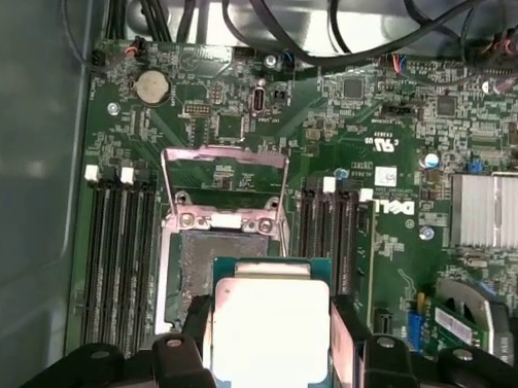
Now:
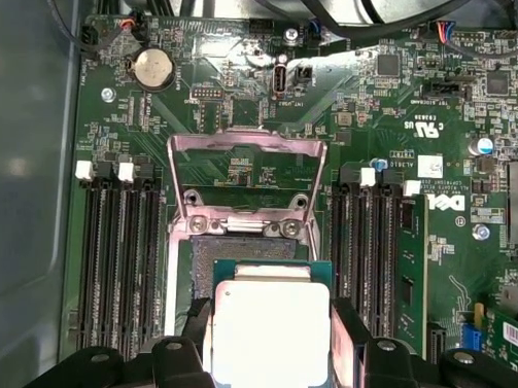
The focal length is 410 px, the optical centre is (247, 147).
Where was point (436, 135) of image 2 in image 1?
[391, 149]
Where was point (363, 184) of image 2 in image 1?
[325, 191]
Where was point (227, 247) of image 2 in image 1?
[211, 241]
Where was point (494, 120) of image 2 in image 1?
[442, 138]
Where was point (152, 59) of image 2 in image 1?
[151, 79]
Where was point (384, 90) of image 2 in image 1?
[349, 110]
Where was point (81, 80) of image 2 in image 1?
[91, 96]
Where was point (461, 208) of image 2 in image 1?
[411, 212]
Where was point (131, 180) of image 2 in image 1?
[131, 182]
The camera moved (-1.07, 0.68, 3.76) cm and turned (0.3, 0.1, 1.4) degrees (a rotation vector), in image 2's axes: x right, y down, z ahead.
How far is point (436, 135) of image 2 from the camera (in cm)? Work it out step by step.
In image 1: (391, 149)
Lens distortion: small
Without the rotation = (391, 149) rotated by (-0.3, -0.1, -1.4) degrees = (390, 148)
Disparity in x = 390 - 436 = -46 px
Pixels from centre = 390 - 247 = 143 px
Depth = (focal length * move right - pixels from centre * move ahead) / disparity = (410 * (-1.07) - 143 * 3.76) / (-46) = (-438.7 - 537.68) / (-46) = -976.38 / (-46) = 21.2 cm
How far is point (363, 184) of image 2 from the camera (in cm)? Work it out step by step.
In image 1: (325, 191)
Lens distortion: small
Without the rotation = (325, 191) rotated by (-0.3, -0.1, -1.4) degrees = (325, 191)
Disparity in x = 325 - 363 = -38 px
Pixels from centre = 325 - 247 = 78 px
Depth = (focal length * move right - pixels from centre * move ahead) / disparity = (410 * (-1.07) - 78 * 3.76) / (-38) = (-438.7 - 293.28) / (-38) = -731.98 / (-38) = 19.3 cm
